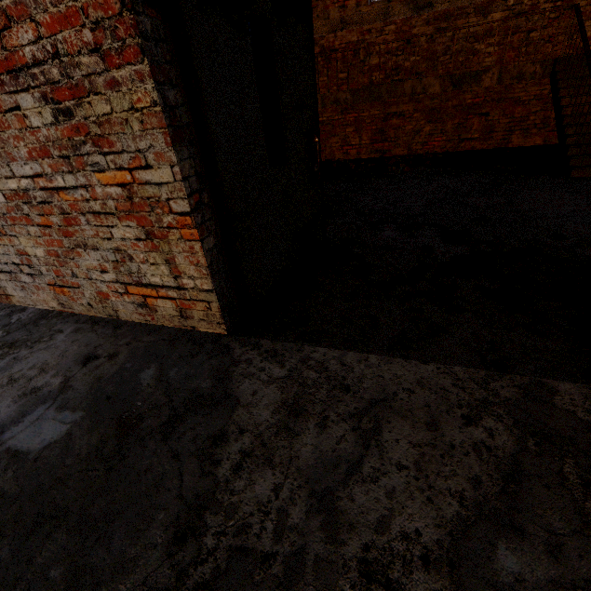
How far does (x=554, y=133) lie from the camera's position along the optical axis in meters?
7.78

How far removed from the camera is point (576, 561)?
1028mm

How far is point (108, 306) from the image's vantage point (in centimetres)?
270

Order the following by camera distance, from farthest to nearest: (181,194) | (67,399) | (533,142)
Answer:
(533,142) > (67,399) > (181,194)

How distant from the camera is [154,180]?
183cm

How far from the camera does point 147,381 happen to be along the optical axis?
2.02m

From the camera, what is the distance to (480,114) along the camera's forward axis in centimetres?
806

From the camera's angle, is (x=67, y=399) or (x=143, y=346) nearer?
(x=67, y=399)

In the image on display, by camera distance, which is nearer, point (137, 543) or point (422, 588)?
point (422, 588)

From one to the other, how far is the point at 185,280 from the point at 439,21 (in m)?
9.53

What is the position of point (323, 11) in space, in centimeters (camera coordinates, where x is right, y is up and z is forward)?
(75, 762, 801)

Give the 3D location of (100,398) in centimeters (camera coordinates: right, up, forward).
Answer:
(-126, -67, 193)

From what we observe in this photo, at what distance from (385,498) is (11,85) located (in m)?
3.04

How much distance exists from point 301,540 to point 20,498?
4.50 feet

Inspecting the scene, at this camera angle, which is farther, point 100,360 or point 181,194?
point 100,360

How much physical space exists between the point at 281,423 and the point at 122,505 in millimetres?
805

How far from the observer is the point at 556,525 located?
3.67 feet

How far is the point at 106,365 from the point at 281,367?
133 centimetres

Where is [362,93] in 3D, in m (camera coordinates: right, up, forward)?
(1.65, 4.98, 7.36)

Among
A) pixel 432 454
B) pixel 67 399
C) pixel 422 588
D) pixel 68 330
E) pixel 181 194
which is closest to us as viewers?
pixel 422 588

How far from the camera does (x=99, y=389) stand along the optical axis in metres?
2.00

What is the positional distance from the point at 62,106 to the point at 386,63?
9.09 metres

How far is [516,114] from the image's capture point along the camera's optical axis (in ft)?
25.7
